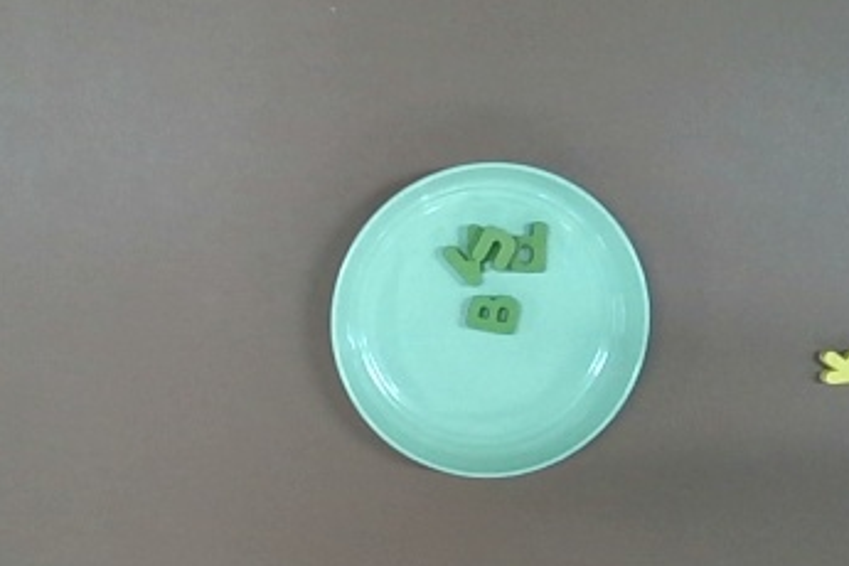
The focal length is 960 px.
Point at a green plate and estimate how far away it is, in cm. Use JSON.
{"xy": [466, 399], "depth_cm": 62.9}
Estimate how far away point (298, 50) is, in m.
0.61
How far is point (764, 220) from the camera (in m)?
0.61
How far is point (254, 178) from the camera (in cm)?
62.0
